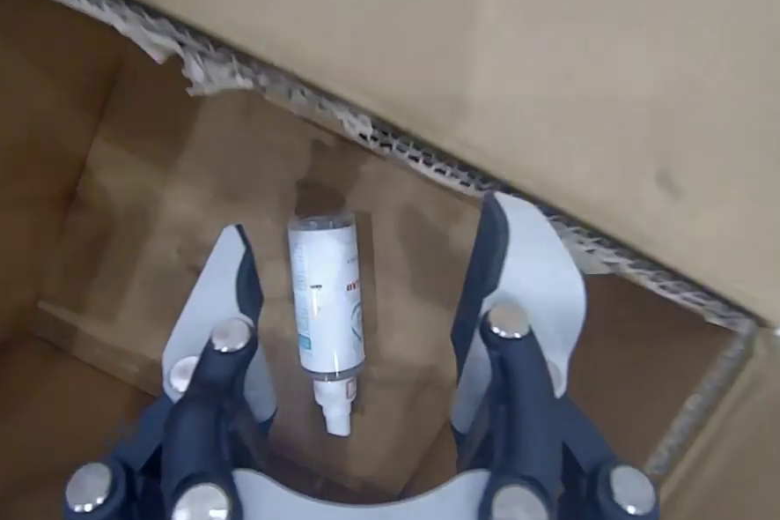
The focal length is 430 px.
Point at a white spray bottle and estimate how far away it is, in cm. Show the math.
Location: (325, 307)
Opposite edges: (296, 329), (362, 323)
Size in pixels = sqrt((362 - 296)**2 + (329 - 323)**2) = 66 px
Physical size ~ 3.7 cm
Depth = focal length * physical size / size in pixels = 430 * 3.7 / 66 = 24.1 cm
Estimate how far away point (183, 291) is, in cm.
28.0
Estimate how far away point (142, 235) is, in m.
0.27
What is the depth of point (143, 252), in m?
0.28
